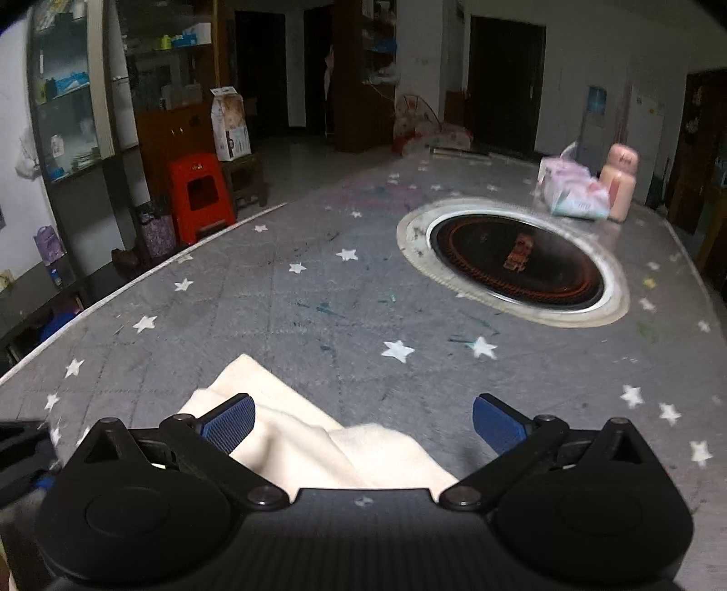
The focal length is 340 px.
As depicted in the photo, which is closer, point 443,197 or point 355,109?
point 443,197

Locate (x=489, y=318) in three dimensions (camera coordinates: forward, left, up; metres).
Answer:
(0.284, -0.112, -0.003)

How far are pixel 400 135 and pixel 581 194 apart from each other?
3.596 meters

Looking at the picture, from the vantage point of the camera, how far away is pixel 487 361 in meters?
0.243

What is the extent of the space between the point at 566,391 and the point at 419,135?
3.555 meters

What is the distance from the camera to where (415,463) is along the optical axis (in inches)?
6.87

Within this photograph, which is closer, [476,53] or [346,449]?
[346,449]

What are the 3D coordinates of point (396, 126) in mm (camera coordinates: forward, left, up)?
(3585, -406, 2246)

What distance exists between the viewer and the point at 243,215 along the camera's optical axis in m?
2.112

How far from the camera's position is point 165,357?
24.2cm

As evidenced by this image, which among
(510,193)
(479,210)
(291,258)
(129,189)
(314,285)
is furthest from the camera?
(129,189)

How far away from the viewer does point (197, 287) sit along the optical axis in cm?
32.0

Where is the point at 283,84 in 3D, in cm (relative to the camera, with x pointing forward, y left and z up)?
(380.9, 110.3, 318.6)

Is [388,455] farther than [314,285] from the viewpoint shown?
No

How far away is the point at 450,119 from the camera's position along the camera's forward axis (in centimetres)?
358.0

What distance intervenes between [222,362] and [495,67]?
488.4cm

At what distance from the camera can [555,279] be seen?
34.4 cm

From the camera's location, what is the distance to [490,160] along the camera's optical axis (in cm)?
77.1

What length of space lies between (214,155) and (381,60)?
266.9 centimetres

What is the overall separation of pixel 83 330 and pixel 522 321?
1.430 ft

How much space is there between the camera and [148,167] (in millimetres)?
1521

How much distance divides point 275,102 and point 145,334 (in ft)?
15.547

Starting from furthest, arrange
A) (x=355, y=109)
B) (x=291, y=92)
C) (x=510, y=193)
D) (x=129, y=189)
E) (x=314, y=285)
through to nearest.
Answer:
(x=291, y=92)
(x=355, y=109)
(x=129, y=189)
(x=510, y=193)
(x=314, y=285)
